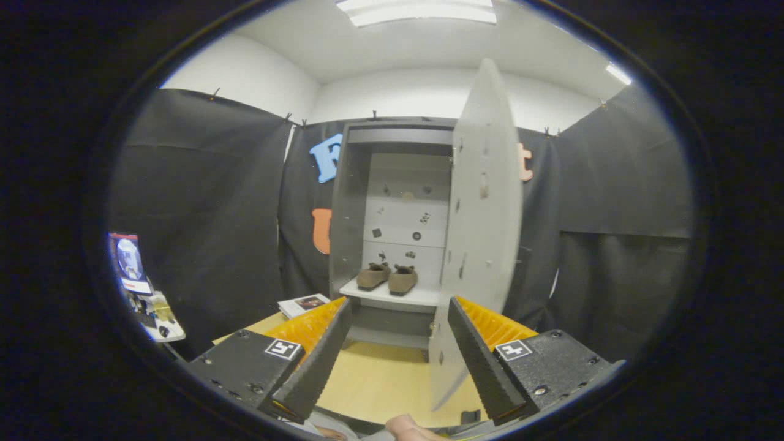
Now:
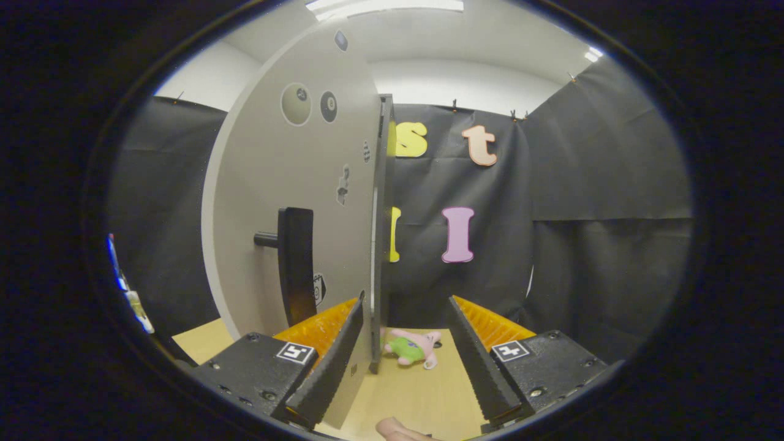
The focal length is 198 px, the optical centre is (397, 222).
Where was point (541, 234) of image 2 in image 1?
[567, 244]
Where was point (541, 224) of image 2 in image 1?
[567, 234]
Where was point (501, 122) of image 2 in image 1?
[537, 138]
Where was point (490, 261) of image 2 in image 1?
[524, 265]
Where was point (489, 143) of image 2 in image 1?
[526, 160]
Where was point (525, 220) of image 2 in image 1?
[554, 230]
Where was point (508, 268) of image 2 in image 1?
[537, 272]
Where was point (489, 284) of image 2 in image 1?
[520, 285]
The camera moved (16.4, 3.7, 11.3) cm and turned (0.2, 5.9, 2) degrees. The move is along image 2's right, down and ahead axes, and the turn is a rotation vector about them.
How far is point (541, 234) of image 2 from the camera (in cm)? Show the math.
Same point in image 1: (567, 244)
Lens distortion: too large to triangulate
Depth ≈ 79.5 cm
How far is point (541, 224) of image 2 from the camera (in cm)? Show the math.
Same point in image 1: (567, 234)
Lens distortion: too large to triangulate
Depth ≈ 79.8 cm
